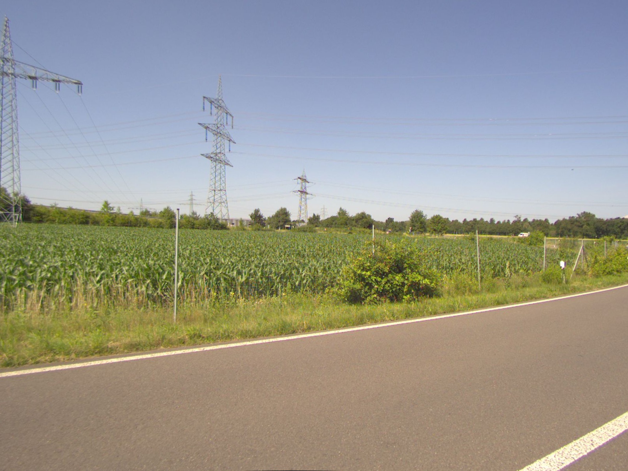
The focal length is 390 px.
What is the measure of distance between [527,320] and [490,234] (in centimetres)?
7940

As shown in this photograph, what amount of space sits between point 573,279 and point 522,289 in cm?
556

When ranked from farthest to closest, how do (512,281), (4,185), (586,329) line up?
(4,185) > (512,281) > (586,329)

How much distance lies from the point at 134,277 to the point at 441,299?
7985 mm

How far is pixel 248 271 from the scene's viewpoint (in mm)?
12440

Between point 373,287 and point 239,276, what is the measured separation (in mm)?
3983

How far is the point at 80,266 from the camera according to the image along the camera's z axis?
35.3 ft

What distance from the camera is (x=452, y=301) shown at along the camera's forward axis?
933 cm

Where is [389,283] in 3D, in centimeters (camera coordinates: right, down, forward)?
(189, 115, 979)

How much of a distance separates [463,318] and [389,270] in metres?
2.57

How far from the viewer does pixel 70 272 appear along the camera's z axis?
932 centimetres

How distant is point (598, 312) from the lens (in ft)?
29.3

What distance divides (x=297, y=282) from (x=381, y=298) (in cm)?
400

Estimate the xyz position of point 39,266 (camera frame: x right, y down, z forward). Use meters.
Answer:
(-7.39, 0.81, 10.05)

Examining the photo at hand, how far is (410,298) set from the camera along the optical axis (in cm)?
1014

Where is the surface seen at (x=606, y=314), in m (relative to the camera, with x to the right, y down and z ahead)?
(6.25, 1.64, 8.59)

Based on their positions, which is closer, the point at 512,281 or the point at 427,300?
the point at 427,300

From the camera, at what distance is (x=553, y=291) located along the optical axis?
502 inches

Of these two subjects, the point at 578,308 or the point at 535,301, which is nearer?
the point at 578,308

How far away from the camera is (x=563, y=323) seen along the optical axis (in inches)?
296

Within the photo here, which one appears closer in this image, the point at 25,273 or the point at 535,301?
the point at 25,273

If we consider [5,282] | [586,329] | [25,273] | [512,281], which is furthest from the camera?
[512,281]

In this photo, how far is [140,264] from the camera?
12127mm
